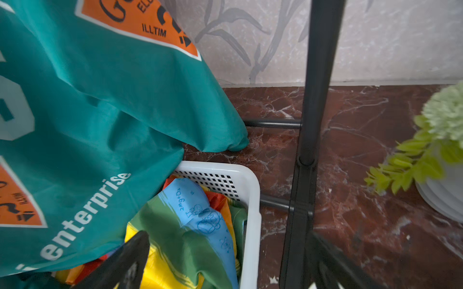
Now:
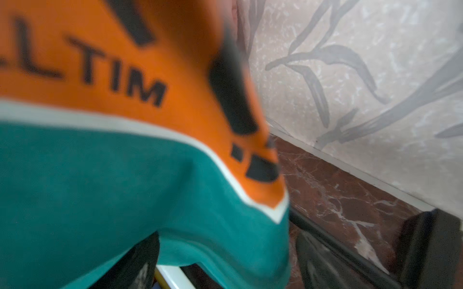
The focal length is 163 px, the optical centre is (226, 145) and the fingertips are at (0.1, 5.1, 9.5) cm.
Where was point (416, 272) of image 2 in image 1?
[305, 113]
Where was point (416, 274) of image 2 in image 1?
[305, 112]
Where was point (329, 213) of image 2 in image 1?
[268, 113]
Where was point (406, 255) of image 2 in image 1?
[303, 109]
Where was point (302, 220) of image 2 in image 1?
[253, 123]
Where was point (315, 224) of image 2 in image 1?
[261, 121]
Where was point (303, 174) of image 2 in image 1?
[248, 101]
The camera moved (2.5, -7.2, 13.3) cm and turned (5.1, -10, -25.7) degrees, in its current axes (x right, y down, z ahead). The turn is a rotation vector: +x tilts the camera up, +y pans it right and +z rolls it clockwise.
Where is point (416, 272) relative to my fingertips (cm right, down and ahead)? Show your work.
In image 1: (305, 113)
Lens distortion: small, but non-square pixels can throw off triangulation
Depth by eye ≈ 16.9 cm
Right of the camera ≈ 19.8 cm
Down from the camera ≈ 12.4 cm
From the fingertips = (right, down, depth) - fingertips = (19.8, 12.4, 16.9) - (0.1, 5.1, 9.5) = (19.7, 7.3, 7.4) cm
Between the fingers? no
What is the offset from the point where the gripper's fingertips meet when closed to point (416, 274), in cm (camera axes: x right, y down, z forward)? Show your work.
In image 1: (305, 112)
Lens distortion: small, but non-square pixels can throw off triangulation
Depth by eye ≈ 16.8 cm
Right of the camera ≈ 19.7 cm
Down from the camera ≈ 12.5 cm
From the fingertips = (right, down, depth) - fingertips = (19.7, 12.5, 16.8) - (0.1, 5.1, 9.5) = (19.6, 7.4, 7.3) cm
Between the fingers? no
